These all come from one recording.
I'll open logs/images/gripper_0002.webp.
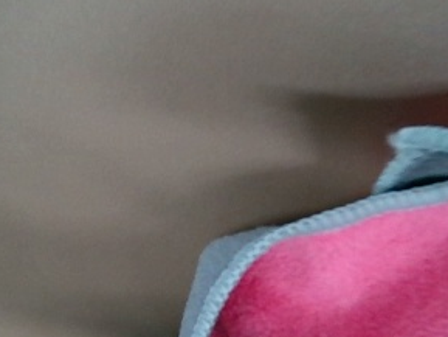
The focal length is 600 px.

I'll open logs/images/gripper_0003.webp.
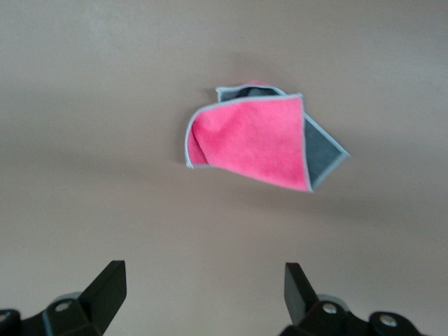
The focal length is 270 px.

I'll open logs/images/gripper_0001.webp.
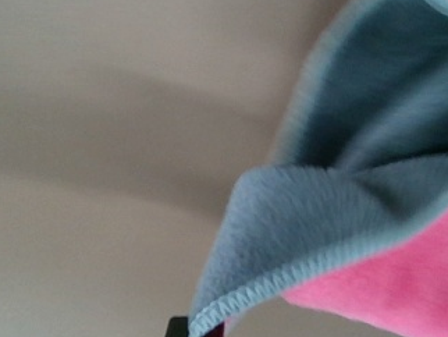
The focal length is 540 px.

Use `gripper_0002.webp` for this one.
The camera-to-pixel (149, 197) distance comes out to 0.178 m.
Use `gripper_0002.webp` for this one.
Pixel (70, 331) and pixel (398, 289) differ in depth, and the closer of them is pixel (398, 289).
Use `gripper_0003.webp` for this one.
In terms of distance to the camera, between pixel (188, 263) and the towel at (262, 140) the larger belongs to pixel (188, 263).
